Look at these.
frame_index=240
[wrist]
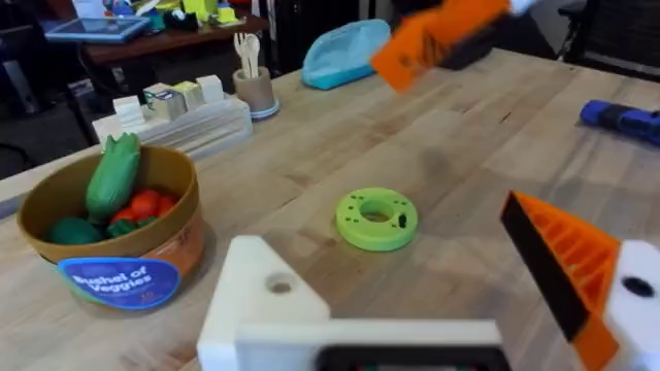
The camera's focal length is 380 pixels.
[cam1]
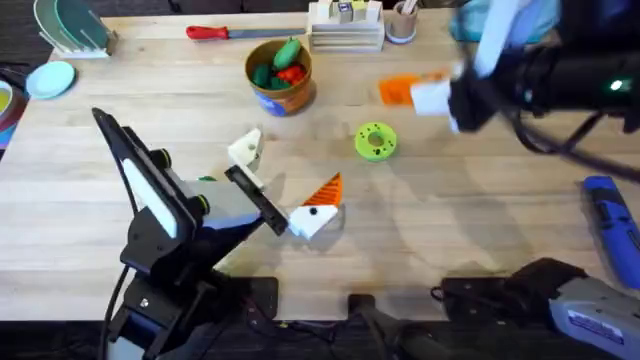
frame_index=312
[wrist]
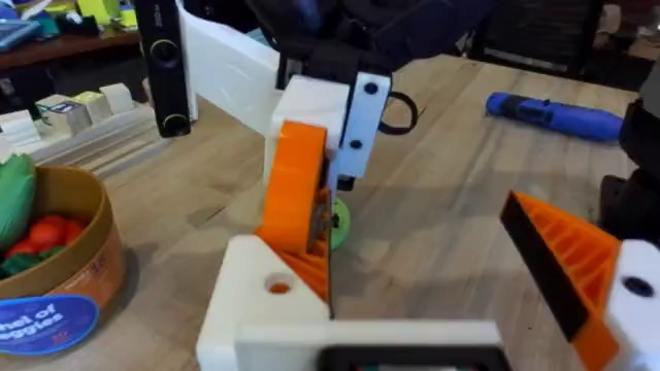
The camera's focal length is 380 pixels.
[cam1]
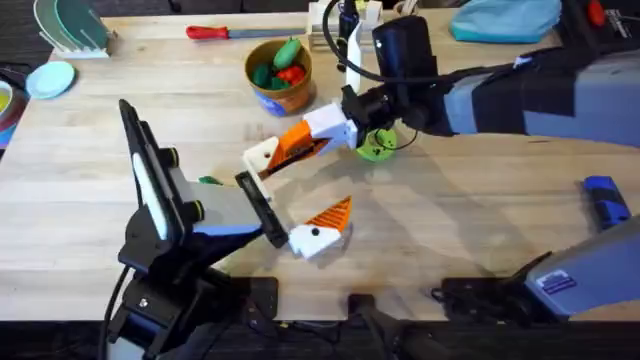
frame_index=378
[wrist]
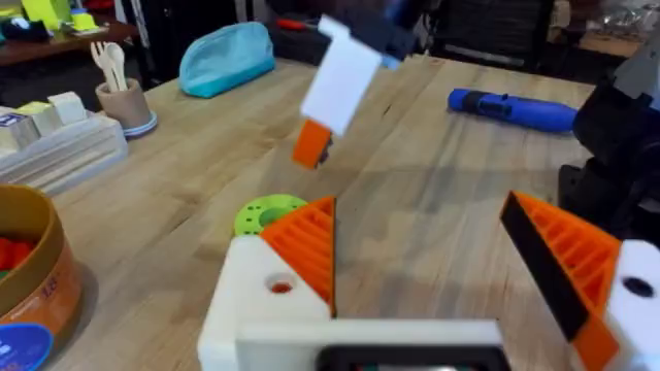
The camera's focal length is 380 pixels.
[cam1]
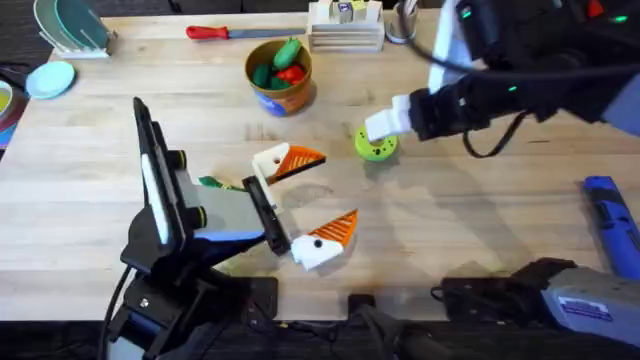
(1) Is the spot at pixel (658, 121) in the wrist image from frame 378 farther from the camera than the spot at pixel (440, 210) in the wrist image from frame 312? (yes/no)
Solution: no
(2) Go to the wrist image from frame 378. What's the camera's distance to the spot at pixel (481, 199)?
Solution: 46.9cm
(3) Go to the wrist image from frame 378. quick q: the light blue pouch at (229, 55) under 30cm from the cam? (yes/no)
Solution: no
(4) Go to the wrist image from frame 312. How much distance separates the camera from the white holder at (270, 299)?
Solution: 10.0cm
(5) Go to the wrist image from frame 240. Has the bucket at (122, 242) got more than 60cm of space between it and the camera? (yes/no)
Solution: no
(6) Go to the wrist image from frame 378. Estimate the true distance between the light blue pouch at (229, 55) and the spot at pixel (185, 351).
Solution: 55.8cm
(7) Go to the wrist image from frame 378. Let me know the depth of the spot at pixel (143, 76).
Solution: 268.9cm
